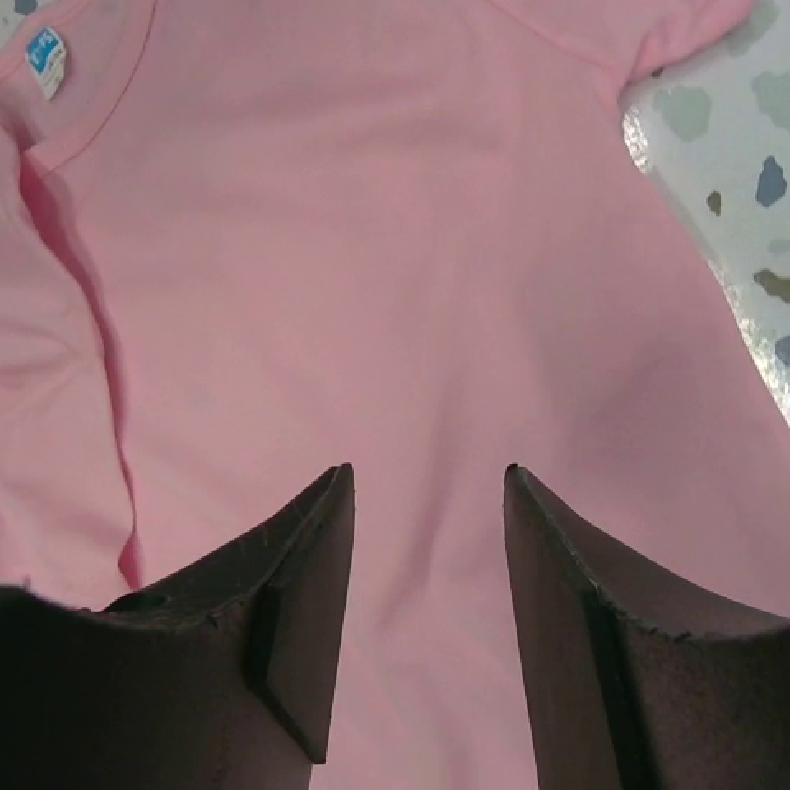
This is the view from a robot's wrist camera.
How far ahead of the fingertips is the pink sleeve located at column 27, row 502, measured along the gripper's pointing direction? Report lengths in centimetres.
10.0 cm
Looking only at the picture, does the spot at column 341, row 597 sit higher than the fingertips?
no
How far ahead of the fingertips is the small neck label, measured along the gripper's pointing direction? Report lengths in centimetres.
25.5 cm
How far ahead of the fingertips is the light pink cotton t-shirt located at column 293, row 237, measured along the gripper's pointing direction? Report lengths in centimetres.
15.2 cm
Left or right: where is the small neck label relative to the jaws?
left
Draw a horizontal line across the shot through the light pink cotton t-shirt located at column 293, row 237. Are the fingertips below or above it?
below
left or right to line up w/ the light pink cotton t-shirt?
left
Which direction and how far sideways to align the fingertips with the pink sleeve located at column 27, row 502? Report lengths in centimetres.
left by 22.0 cm
